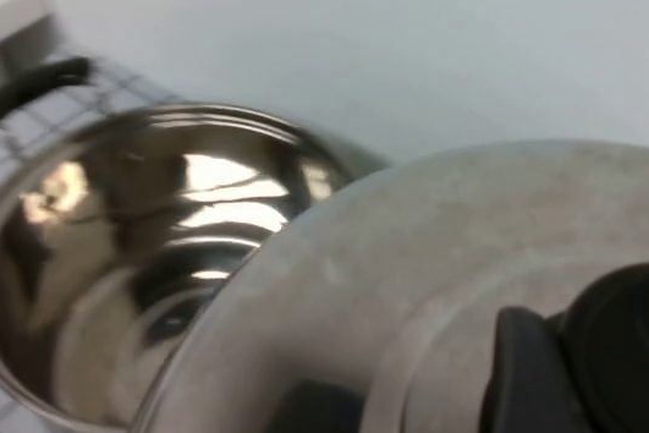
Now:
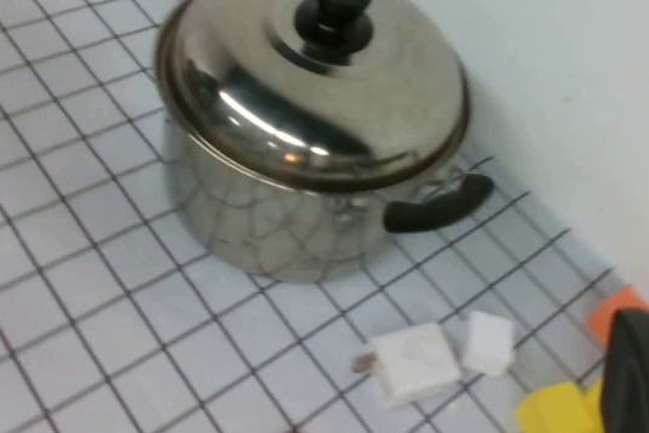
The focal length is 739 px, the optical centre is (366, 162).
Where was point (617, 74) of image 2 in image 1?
[546, 127]
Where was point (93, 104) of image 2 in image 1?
out of view
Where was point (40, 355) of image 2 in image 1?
out of view
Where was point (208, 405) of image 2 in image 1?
out of view
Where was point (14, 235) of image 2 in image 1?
out of view
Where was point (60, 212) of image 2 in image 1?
out of view
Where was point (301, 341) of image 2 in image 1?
out of view
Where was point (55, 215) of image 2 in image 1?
out of view
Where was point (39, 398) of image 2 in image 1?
out of view
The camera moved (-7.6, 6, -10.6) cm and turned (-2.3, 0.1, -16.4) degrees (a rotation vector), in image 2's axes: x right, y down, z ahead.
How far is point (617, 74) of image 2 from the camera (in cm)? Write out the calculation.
In image 1: (546, 127)
Lens distortion: small
Without the rotation = (546, 127) rotated by (2.3, -0.1, 16.4) degrees = (552, 150)
Shift in y = 150 − 74 = 76 px
Pixels from centre = 150 − 162 = -12 px
Depth = (focal length × move down − pixels from centre × move ahead) / shift = (739 × 6 − (-12) × (-10.6)) / 76 = (4434 − 127.2) / 76 = 4306.8 / 76 = 56.7 cm
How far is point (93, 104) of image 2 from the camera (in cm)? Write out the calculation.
In image 1: out of view, so can't triangulate
Estimated depth ≈ 62.7 cm
